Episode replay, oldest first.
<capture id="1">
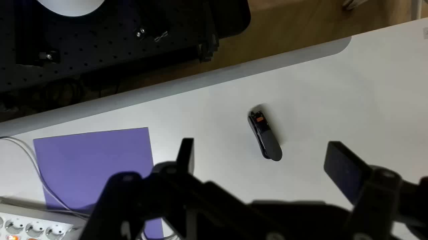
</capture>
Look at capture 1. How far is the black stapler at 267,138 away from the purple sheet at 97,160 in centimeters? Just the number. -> 41.2
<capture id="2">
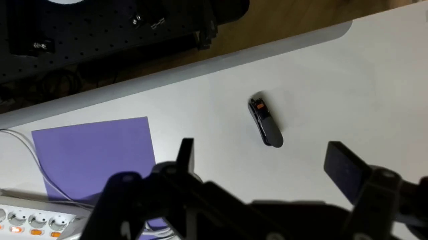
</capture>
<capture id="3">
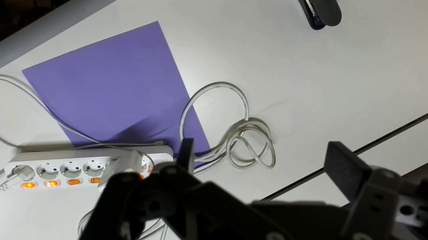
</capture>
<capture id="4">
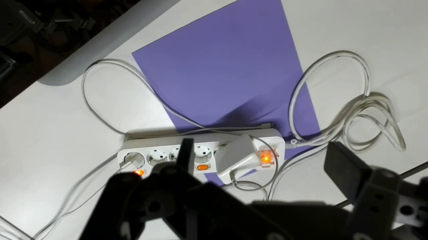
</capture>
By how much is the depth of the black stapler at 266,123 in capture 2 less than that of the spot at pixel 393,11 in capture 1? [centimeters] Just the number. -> 99.9
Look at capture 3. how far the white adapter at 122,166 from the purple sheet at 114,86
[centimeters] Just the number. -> 15.6
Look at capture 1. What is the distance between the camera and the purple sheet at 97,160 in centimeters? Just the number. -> 58.7
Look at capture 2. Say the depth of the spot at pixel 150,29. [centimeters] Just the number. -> 55.2
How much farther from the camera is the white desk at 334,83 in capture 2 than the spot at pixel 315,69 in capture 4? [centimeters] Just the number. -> 19.8
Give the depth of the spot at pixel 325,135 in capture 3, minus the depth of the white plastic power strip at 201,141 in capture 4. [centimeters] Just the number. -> 15.7
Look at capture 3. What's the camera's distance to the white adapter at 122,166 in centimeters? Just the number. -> 44.7
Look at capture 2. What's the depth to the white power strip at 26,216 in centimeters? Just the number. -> 56.2
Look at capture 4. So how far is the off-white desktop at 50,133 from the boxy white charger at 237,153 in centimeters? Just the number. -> 36.1
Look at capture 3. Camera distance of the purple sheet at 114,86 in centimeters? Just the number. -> 47.6
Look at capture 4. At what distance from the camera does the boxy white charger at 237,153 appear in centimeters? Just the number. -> 40.4
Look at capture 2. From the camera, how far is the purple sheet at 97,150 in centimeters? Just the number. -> 58.3
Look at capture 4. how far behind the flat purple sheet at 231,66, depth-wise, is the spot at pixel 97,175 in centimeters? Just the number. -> 8.4
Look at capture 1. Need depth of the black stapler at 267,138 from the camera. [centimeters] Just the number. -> 58.7
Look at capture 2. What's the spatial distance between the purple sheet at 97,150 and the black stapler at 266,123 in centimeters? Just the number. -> 40.6
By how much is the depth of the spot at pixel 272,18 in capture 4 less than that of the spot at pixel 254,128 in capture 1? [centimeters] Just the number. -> 19.6
